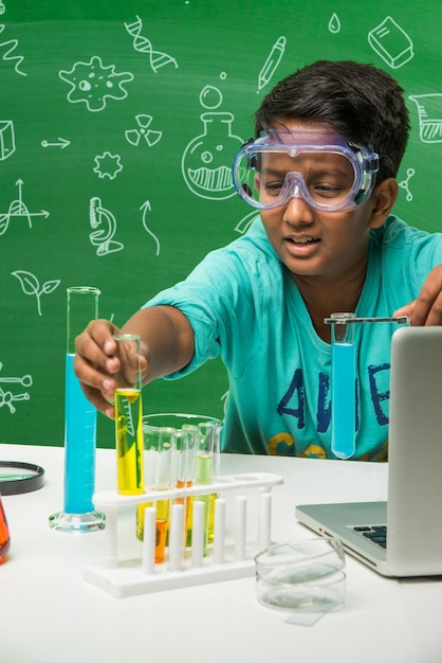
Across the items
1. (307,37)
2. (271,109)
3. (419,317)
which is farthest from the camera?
(307,37)

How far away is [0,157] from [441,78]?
1.39 meters

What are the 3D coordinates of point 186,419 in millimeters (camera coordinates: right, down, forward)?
(-41, 105, 1073)

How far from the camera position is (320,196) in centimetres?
161

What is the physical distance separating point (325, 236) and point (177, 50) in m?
1.37

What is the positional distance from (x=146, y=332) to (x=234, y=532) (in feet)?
1.27

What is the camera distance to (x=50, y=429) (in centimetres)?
290

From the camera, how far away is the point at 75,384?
1142 millimetres

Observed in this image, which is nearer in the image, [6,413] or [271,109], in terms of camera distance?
[271,109]

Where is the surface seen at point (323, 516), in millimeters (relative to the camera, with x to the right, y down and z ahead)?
(130, 234, 1149)

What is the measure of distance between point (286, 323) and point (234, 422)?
245mm

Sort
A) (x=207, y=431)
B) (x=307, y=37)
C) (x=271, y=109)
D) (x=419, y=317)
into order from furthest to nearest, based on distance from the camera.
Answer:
(x=307, y=37) → (x=271, y=109) → (x=419, y=317) → (x=207, y=431)

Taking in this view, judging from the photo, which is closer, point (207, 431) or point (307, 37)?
point (207, 431)

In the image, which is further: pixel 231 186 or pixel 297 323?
pixel 231 186

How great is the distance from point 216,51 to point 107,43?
0.35m

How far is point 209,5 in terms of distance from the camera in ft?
9.08

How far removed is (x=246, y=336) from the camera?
1.79m

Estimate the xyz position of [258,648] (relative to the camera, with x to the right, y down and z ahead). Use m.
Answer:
(0.03, 0.28, 0.79)

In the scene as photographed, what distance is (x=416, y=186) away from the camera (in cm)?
273

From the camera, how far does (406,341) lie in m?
0.93

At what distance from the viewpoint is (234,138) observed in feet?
9.14

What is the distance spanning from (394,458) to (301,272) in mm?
780

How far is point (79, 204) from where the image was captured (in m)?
2.87
